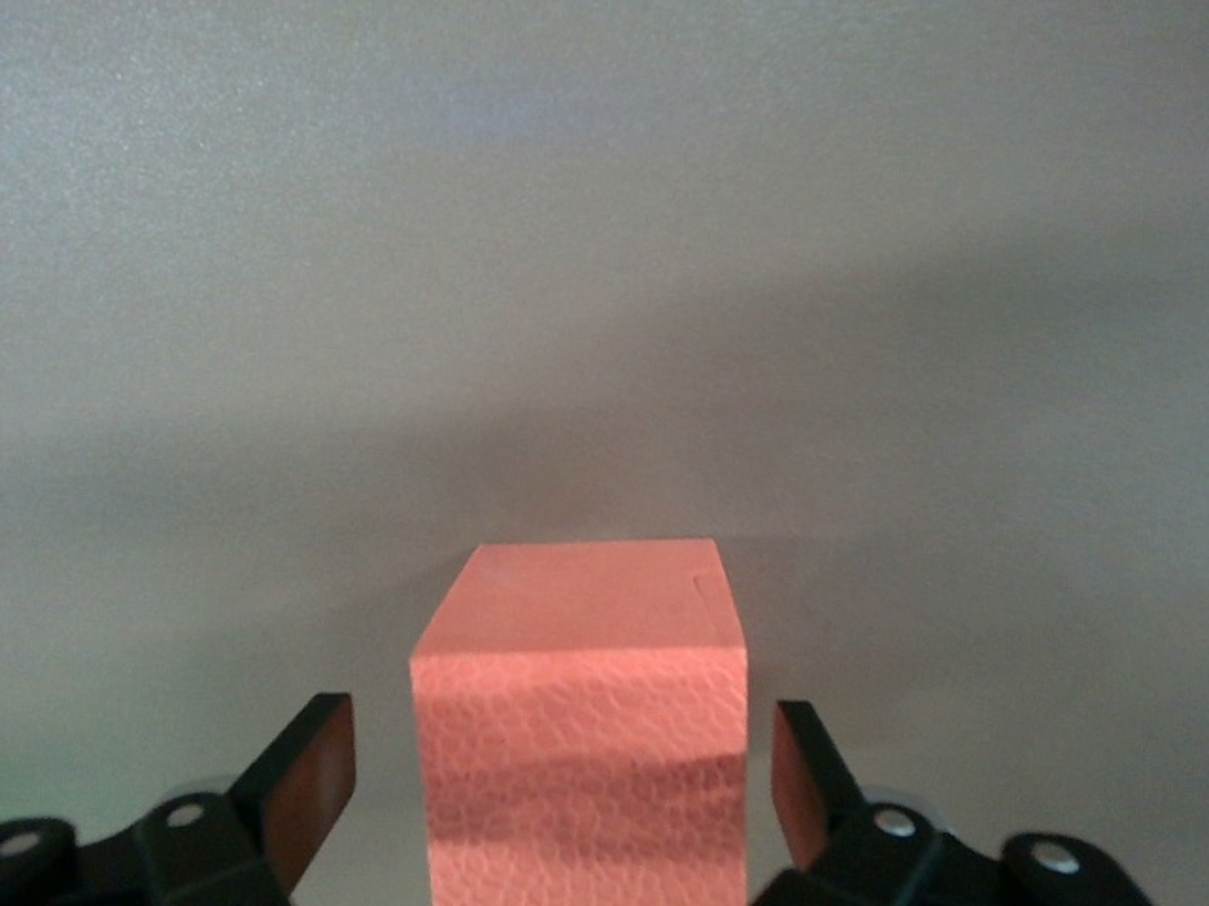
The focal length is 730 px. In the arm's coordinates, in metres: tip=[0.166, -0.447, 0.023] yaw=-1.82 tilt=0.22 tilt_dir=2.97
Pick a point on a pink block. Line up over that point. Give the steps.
Pink block: at (580, 669)
Spot straight below the gripper: (564, 737)
Gap right in the image ~ 0.005 m
Gap up in the image ~ 0.034 m
Image right, in the arm's axes = (cos(yaw), sin(yaw)) = (cos(-1.82), sin(-1.82)) = (-0.247, -0.969)
Image up, in the arm's axes = (-sin(yaw), cos(yaw)) = (0.969, -0.247)
Move = gap right * image right + gap up * image up = 0.005 * (-0.247, -0.969) + 0.034 * (0.969, -0.247) = (0.032, -0.013) m
Goal = tip + move = (0.166, -0.447) + (0.032, -0.013) = (0.198, -0.460) m
Length of the move = sqrt(0.032**2 + (-0.013)**2) = 0.035 m
Lined up already (within 0.02 m)? 0.035 >= 0.02, so no
